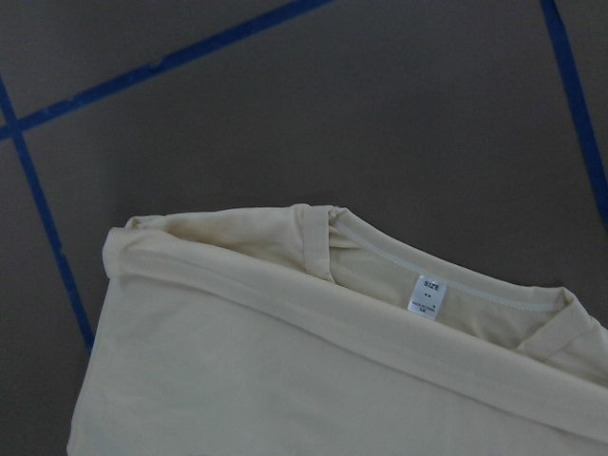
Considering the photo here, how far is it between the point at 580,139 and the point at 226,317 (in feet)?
0.90

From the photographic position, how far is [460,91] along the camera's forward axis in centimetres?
29.2

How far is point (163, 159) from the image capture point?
33.1cm

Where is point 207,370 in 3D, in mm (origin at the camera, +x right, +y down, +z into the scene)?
(-76, 112, 344)

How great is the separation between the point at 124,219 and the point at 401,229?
0.21 meters

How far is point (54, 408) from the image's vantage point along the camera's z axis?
0.37m

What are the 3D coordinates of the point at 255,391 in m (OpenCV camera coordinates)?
(-0.039, 0.128, 0.339)

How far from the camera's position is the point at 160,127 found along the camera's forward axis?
0.33m

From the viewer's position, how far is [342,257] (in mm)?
318

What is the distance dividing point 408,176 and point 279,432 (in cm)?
21.5

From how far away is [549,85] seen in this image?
28.2 centimetres

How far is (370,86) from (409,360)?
189 millimetres

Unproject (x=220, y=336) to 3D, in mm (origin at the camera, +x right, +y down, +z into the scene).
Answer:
(-65, 85, 340)

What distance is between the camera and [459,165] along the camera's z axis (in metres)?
0.30

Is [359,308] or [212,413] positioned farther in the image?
[212,413]

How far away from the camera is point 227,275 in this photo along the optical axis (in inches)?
12.84

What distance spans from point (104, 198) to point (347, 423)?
250 mm

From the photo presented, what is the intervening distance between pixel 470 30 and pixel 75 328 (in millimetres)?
372

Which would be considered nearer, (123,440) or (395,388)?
(395,388)

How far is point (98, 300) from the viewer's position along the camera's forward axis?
355mm

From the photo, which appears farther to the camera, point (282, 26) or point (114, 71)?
point (114, 71)
